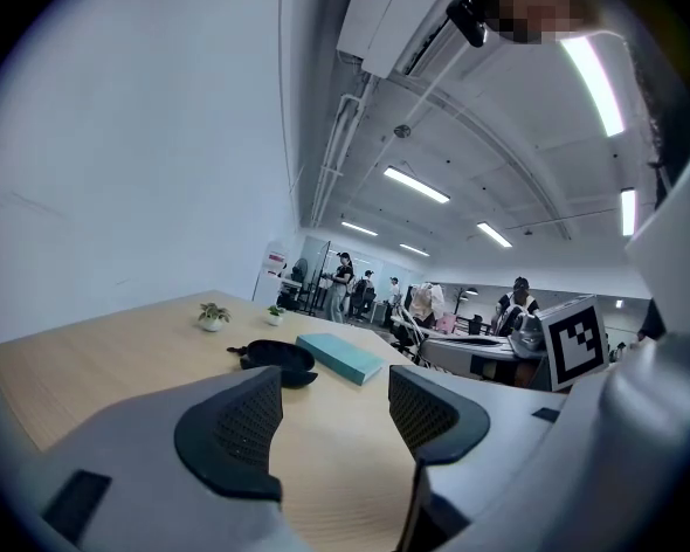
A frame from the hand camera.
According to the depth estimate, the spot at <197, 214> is 0.6 meters from the camera.
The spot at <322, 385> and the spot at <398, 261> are 5.3 meters apart.
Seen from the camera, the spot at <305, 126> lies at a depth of 2.0 meters.
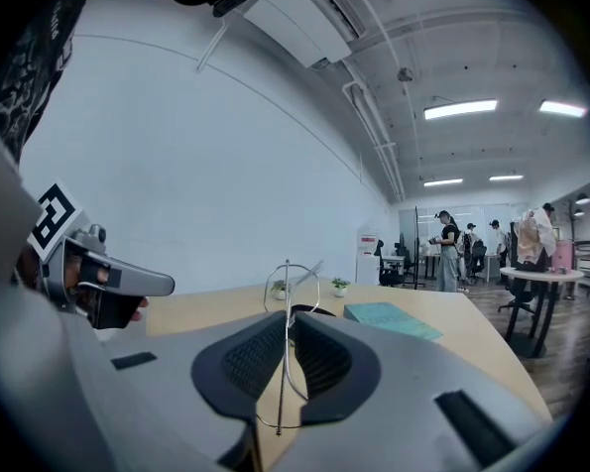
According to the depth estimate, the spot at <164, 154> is 0.5 meters from the camera.
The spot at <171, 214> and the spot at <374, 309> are 0.9 meters apart.
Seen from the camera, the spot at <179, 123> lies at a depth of 0.5 meters.
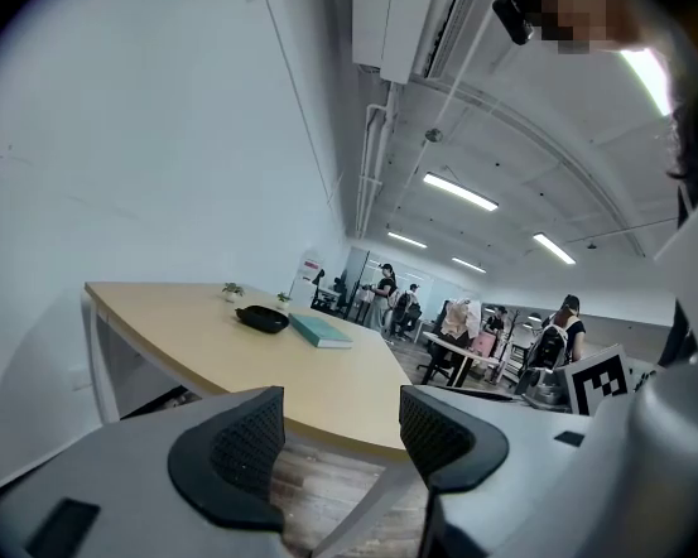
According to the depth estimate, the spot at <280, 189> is 1.5 meters from the camera.
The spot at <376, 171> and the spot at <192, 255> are 2.8 meters apart.
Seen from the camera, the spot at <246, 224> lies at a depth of 1.2 meters.
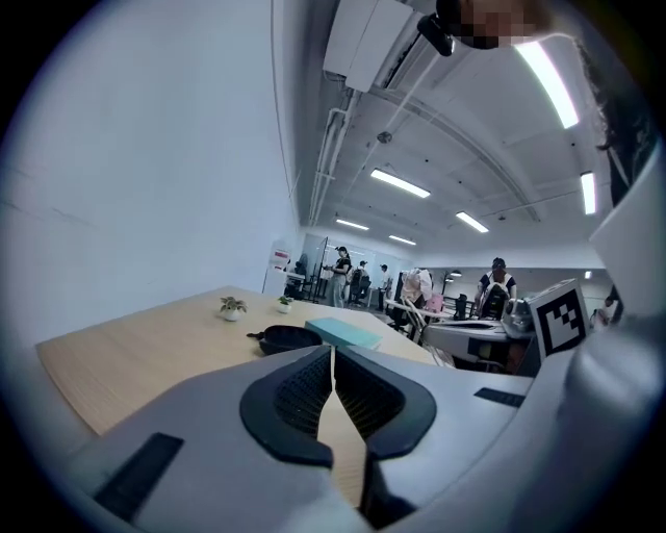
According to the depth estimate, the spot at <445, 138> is 2.0 meters from the camera.
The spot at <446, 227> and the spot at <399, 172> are 3.3 meters apart.
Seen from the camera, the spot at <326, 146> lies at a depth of 2.0 meters.
